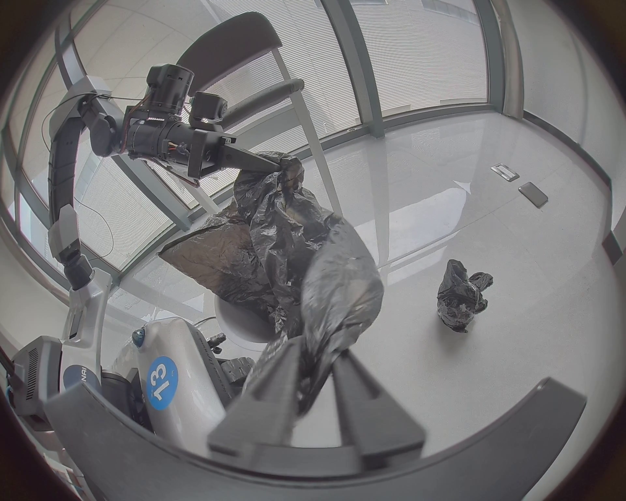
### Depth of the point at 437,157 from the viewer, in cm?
63.3 cm

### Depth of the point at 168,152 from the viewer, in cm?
13.8 cm

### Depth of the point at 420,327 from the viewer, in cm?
32.5 cm

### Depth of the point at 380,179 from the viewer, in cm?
66.8 cm

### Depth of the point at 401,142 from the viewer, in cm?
80.6 cm

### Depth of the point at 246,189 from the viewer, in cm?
19.6 cm

